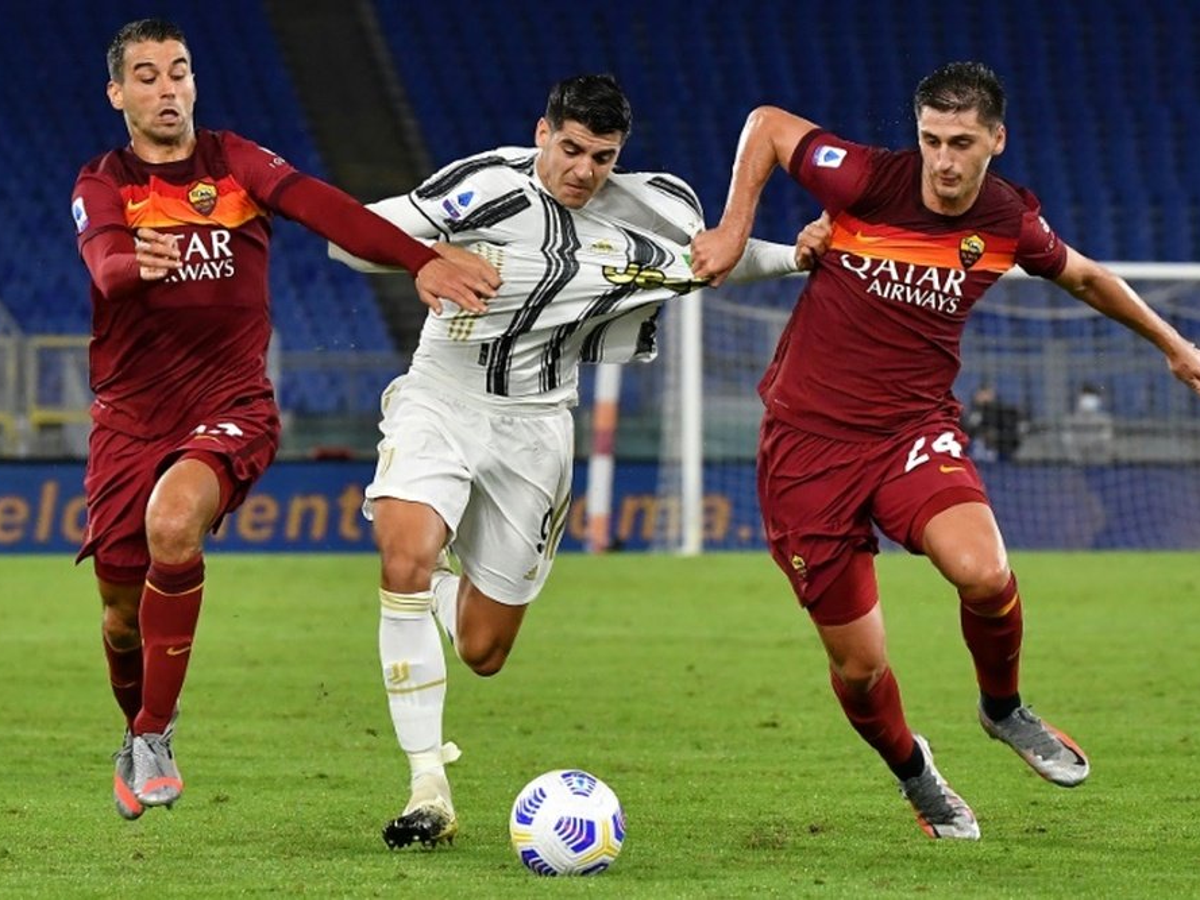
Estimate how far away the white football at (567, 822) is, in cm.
1166.4
